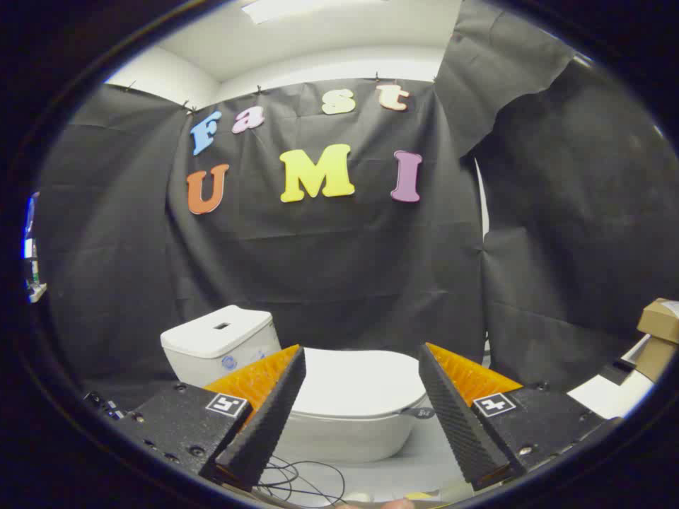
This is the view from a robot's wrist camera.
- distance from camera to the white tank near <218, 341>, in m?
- about 0.470 m
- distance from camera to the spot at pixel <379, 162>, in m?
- about 1.152 m
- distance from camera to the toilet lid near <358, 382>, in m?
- about 0.509 m
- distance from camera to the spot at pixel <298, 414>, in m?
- about 0.391 m
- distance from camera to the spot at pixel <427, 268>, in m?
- about 1.171 m
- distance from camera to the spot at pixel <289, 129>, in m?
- about 1.193 m
